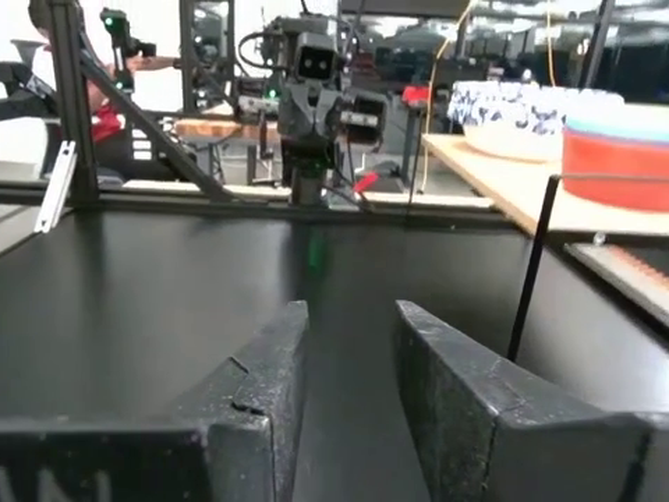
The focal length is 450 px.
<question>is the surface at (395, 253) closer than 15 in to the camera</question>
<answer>Nope.</answer>
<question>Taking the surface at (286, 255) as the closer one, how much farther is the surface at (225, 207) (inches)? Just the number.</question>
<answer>4.7</answer>
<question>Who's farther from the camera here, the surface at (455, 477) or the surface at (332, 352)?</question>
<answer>surface at (332, 352)</answer>
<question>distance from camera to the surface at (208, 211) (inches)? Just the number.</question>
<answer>29.1</answer>
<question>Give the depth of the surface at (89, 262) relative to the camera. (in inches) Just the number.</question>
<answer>21.4</answer>
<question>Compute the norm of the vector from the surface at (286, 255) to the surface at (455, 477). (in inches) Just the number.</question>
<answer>21.5</answer>
